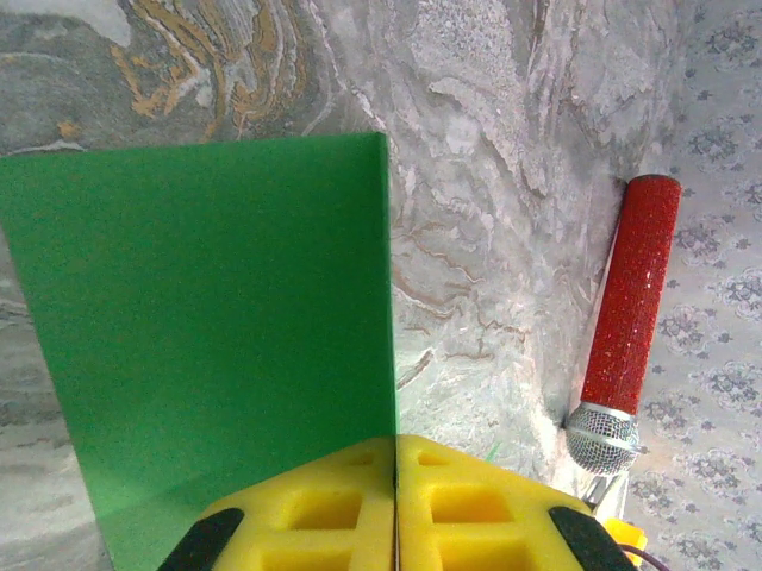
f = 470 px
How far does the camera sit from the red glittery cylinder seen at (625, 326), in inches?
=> 13.4 inches
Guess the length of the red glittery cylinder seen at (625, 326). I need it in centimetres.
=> 18.1 centimetres
